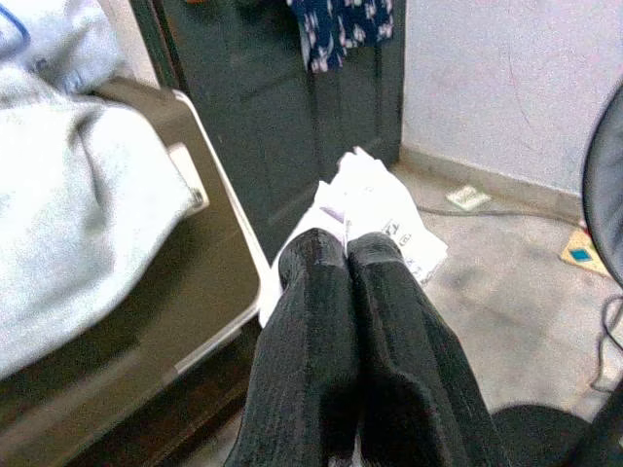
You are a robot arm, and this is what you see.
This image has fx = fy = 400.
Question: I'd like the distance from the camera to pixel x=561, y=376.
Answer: 0.798 m.

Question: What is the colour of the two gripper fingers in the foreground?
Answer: Black or dark grey.

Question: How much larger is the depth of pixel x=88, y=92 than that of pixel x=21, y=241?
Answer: 0.150 m.

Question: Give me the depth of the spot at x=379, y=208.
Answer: 0.116 m.

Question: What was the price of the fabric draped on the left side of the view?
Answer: The price of the fabric cannot be determined from the photo.

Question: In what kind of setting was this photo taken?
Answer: Indoors, in a room.

